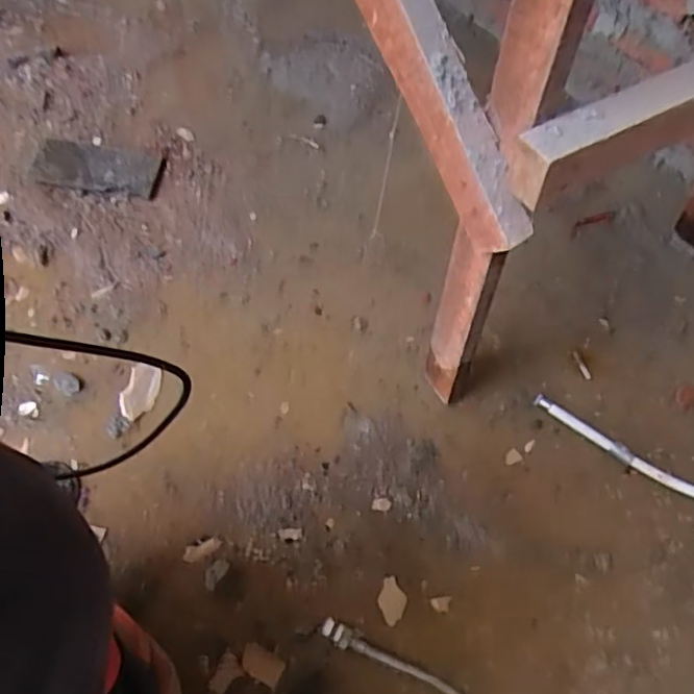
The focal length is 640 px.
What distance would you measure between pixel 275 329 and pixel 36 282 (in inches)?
13.54

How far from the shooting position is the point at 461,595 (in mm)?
779

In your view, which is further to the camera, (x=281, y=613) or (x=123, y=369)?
(x=123, y=369)

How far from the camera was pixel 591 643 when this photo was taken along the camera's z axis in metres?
0.763

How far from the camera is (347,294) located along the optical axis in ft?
3.138

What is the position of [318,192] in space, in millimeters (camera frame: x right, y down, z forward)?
(-47, -252, 1048)

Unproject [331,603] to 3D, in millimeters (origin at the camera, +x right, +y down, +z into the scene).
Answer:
(-18, 300, 752)

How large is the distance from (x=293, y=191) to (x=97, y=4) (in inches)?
21.78

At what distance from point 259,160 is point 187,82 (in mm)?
211

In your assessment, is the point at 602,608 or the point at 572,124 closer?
the point at 572,124

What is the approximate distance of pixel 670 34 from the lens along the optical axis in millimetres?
1039

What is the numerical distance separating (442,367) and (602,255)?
386 millimetres

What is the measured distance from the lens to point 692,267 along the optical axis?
1050mm

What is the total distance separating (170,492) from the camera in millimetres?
794

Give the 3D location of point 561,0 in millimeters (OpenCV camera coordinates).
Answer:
(155, -251, 467)

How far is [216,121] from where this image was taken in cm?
110.9

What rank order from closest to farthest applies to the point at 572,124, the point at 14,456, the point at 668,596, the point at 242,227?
the point at 14,456 < the point at 572,124 < the point at 668,596 < the point at 242,227

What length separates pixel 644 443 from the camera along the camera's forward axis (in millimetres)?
892

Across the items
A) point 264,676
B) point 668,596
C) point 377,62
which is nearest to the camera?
point 264,676

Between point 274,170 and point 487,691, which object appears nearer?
point 487,691

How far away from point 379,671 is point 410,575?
111 millimetres

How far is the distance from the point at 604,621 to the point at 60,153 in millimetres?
1016

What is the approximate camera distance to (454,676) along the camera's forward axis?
735 millimetres
